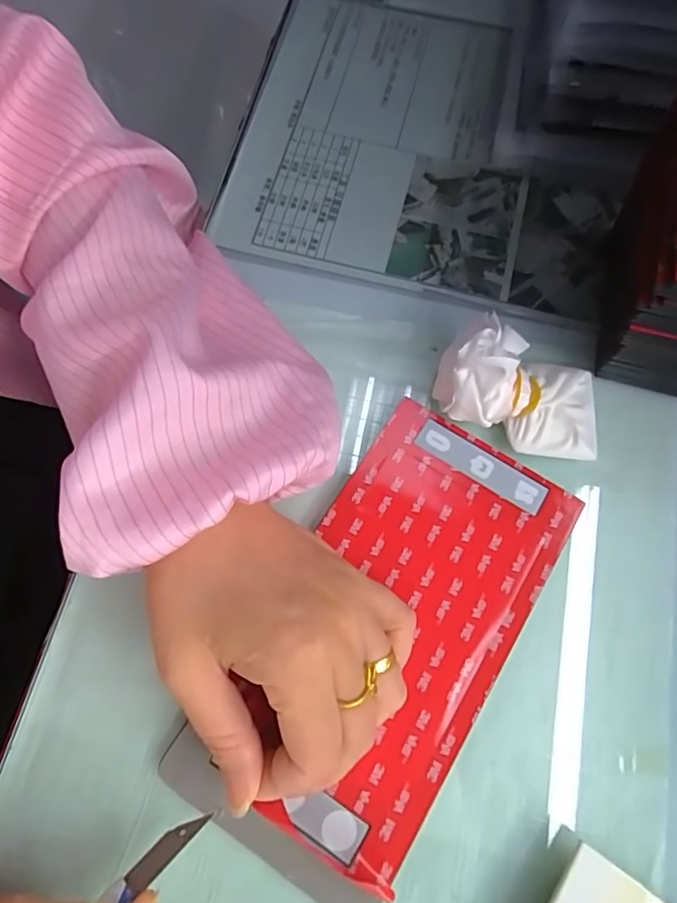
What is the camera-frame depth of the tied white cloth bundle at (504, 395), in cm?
25.4
